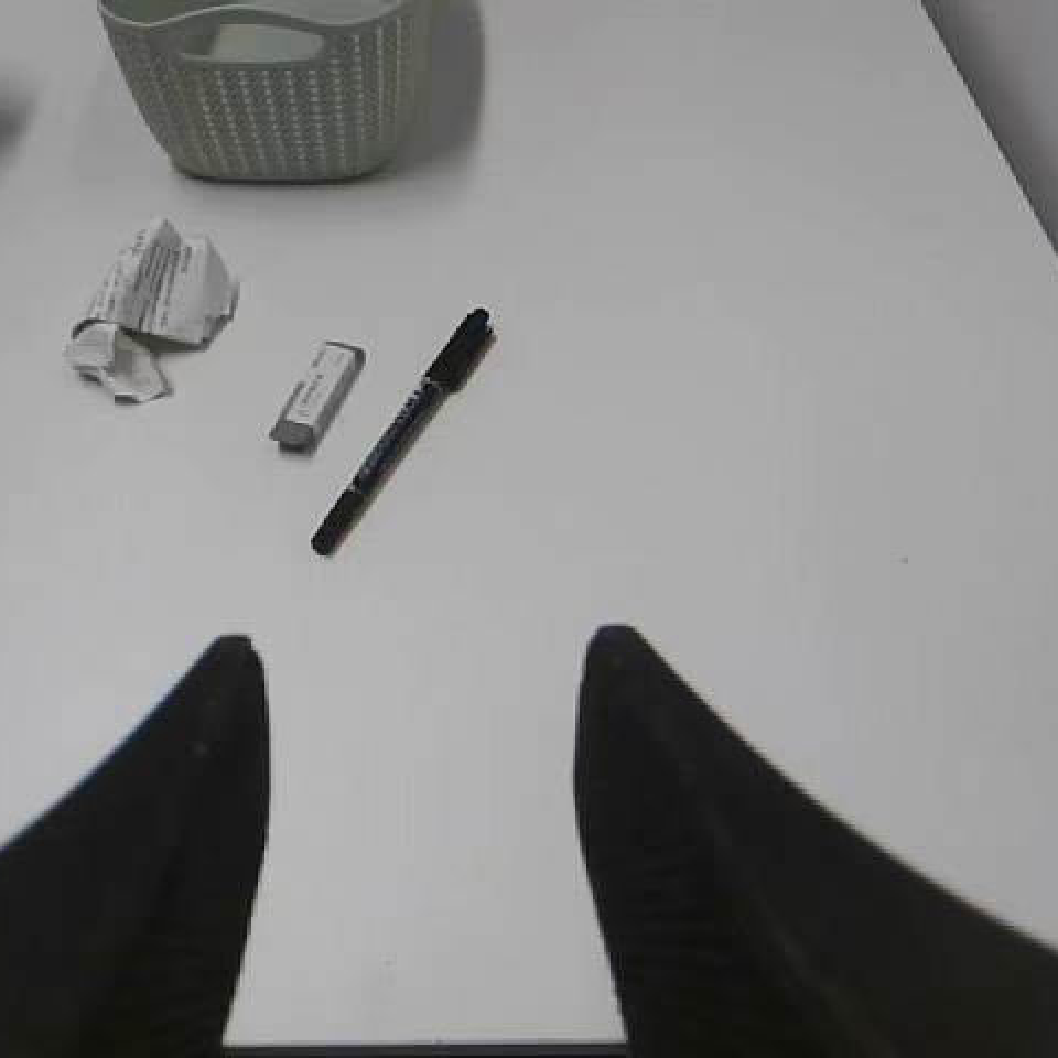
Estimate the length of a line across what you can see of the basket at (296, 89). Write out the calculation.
Real span: about 13.1 cm
Opposite edges: (131, 90), (415, 90)
Apparent span = 415 - 131 = 284 px
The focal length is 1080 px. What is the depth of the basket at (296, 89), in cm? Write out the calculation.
Depth = focal length * real span / apparent span = 1080 * 13.1 / 284 = 49.8 cm
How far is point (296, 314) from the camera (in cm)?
48.2
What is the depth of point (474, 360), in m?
0.461
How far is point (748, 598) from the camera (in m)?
0.385
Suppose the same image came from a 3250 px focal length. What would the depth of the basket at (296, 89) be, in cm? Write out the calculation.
Depth = focal length * real span / apparent span = 3250 * 13.1 / 284 = 149.9 cm
